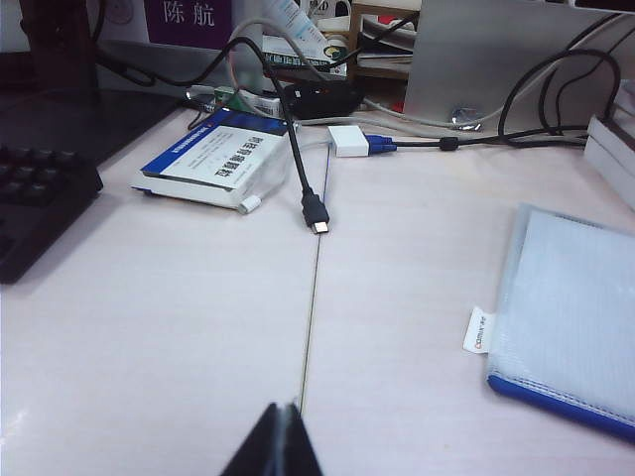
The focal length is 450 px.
If the gripper were to line up with the keyboard @ column 47, row 185, would it shift left or right?
1. right 2. left
Answer: 2
Along the line the hand is pointing, how far ahead of the fingertips does the keyboard @ column 47, row 185 lie?
1. 26 cm 2. 40 cm
Answer: 1
